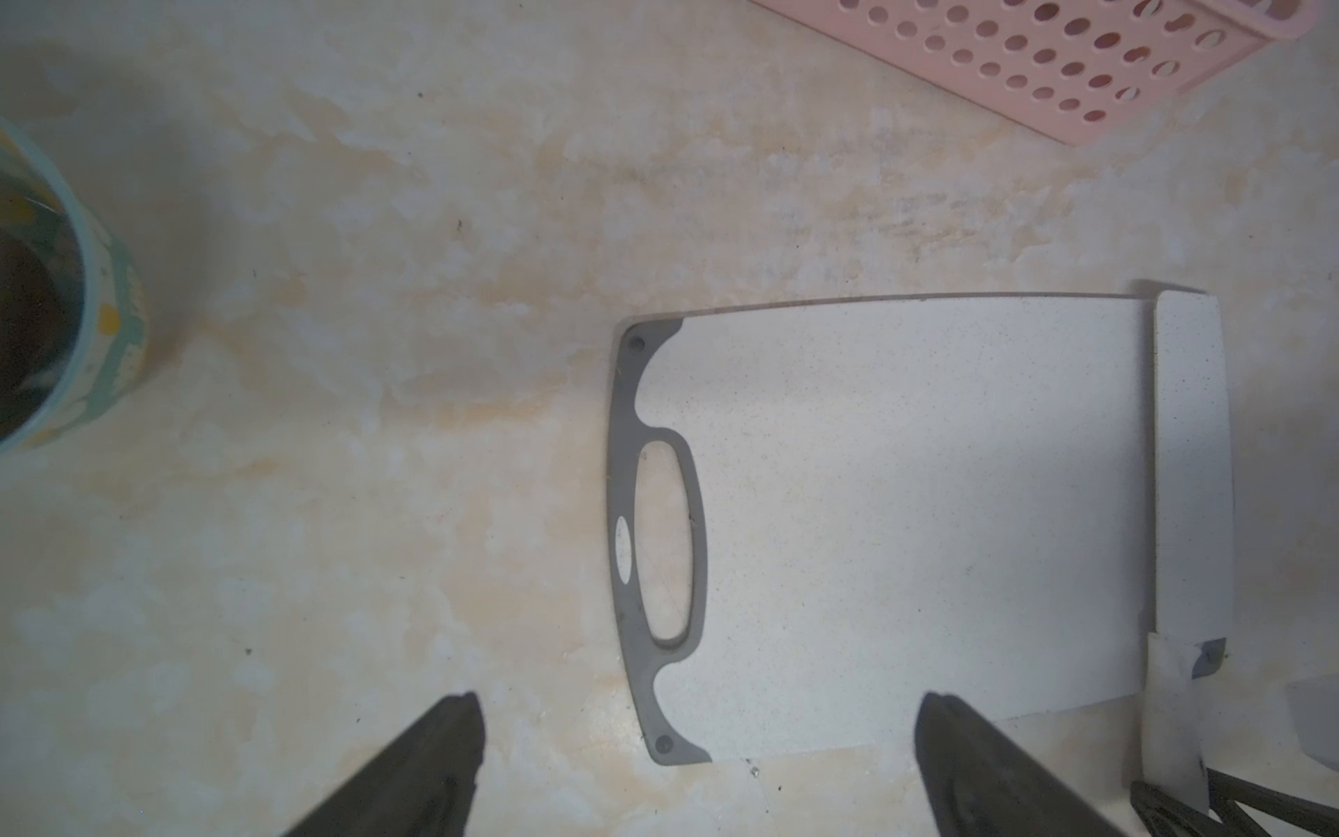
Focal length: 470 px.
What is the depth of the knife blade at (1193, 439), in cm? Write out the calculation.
Real size ≈ 18.4 cm
Endpoints: (1192, 292), (1195, 644)
Apparent size = √((1195 - 1192)² + (644 - 292)²) = 352 px
Depth = focal length · real size / apparent size = 470 · 18.4 / 352 = 24.6 cm
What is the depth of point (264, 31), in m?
0.196
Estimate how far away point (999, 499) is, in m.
0.243
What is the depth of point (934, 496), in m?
0.238
